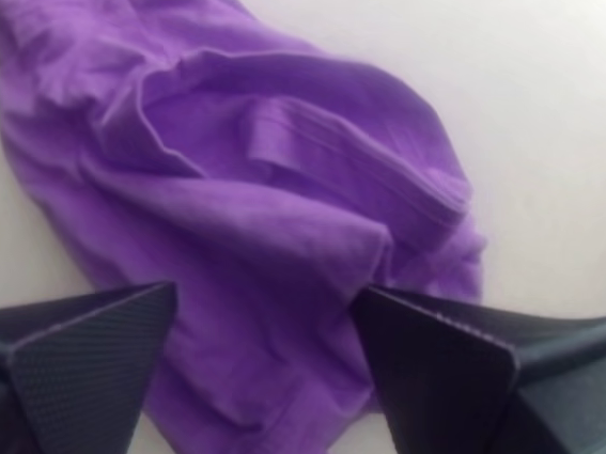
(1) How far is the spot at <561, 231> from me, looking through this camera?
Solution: 0.142 m.
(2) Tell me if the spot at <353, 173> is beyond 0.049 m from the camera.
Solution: Yes.
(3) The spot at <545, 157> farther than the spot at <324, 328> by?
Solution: 0.028 m.
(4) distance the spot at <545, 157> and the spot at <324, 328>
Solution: 0.126 m.
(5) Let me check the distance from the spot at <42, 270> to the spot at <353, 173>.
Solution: 0.200 m.
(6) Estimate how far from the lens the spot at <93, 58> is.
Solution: 0.110 m.
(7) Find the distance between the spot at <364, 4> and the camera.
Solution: 0.146 m.
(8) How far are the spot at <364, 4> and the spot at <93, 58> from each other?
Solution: 0.121 m.
